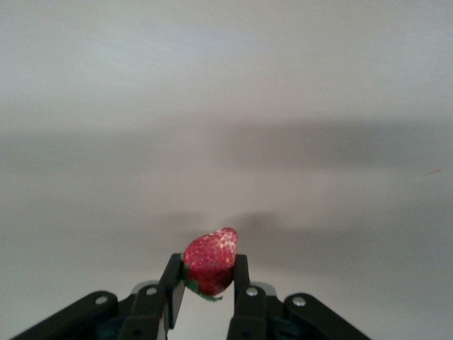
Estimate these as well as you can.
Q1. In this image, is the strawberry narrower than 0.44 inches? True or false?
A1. False

